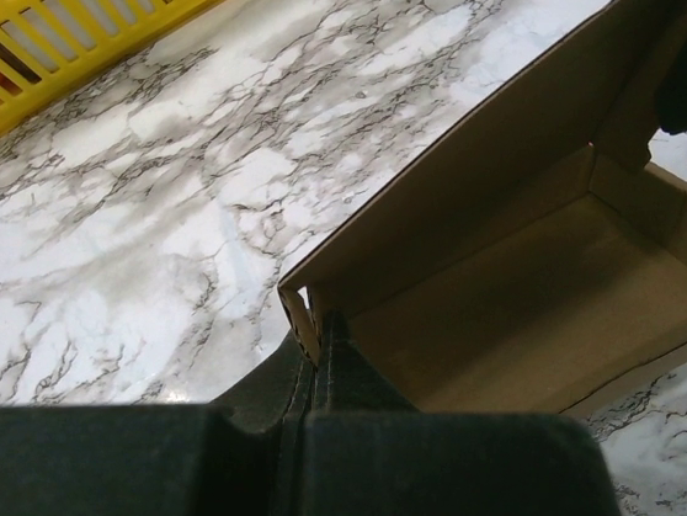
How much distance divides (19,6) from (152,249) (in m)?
0.169

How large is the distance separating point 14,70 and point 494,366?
1.103 feet

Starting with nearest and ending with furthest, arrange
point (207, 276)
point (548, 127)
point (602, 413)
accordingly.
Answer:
point (548, 127), point (602, 413), point (207, 276)

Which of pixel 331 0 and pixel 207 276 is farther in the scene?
pixel 331 0

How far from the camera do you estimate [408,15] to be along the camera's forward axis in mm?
292

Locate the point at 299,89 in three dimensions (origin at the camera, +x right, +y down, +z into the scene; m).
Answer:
(-0.026, -0.099, 0.284)

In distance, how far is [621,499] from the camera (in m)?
0.156

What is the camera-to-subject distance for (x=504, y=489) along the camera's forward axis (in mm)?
30

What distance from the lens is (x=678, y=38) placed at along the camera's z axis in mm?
133

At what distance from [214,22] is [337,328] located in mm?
292

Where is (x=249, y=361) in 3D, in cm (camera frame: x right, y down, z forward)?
(-4.1, 4.6, 21.2)

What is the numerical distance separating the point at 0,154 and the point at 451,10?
311 millimetres

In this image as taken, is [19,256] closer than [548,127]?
No

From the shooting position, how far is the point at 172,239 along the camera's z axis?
255 millimetres

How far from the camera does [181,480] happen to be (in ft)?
0.106

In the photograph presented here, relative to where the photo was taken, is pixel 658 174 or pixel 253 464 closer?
pixel 253 464

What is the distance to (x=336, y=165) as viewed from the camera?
251 millimetres

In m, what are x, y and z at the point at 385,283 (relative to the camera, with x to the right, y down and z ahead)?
(0.017, 0.010, 0.191)

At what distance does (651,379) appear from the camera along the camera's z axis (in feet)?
0.554

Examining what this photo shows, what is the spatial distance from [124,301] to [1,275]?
0.299ft

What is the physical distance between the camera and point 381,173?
24.2cm

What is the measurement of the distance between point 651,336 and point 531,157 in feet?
0.246

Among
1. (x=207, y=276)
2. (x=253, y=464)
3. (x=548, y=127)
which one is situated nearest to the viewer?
(x=253, y=464)
